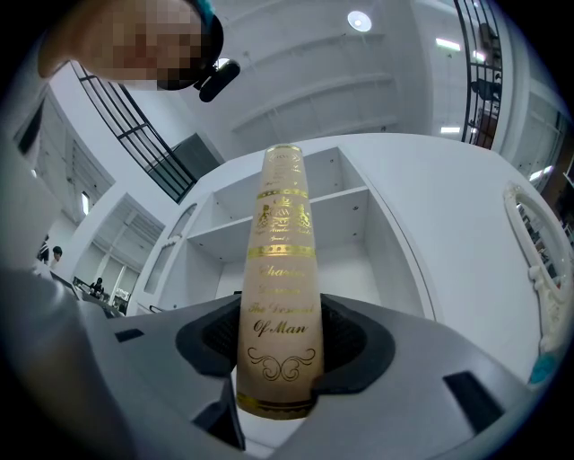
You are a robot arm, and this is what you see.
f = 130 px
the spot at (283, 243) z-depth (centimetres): 8.1
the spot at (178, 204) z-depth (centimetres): 208.2
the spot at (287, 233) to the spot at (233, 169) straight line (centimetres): 205.6
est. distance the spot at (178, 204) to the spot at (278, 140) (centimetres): 315.4
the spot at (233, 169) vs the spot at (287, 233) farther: spot at (233, 169)
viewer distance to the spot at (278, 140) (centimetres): 359.6
